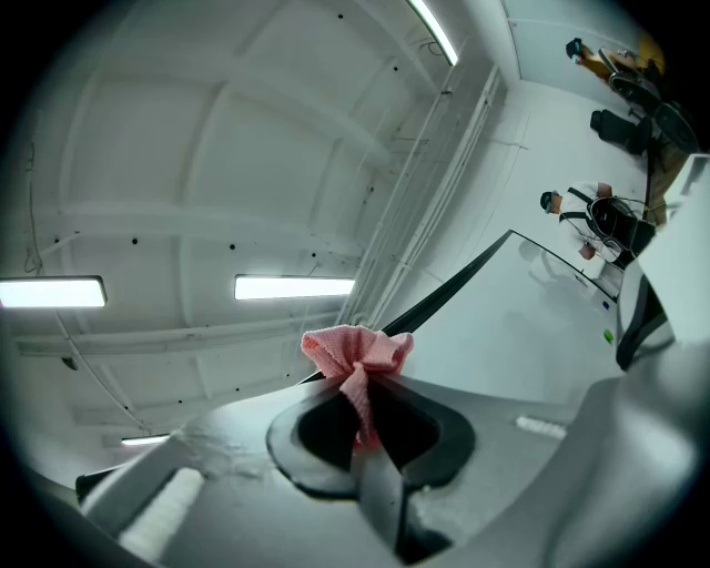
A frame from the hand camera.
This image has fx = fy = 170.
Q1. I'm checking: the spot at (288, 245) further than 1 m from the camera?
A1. yep

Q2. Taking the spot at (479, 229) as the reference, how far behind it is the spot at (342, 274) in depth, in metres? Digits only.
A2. 0.91

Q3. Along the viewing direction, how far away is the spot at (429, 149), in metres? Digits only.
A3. 2.23

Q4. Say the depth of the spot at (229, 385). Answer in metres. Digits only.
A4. 2.33

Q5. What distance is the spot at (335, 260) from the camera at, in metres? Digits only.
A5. 2.71

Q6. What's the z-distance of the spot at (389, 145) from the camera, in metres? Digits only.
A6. 2.24

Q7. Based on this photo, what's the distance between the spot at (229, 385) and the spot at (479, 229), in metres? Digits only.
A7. 4.88

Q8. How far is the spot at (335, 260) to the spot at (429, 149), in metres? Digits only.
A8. 2.50

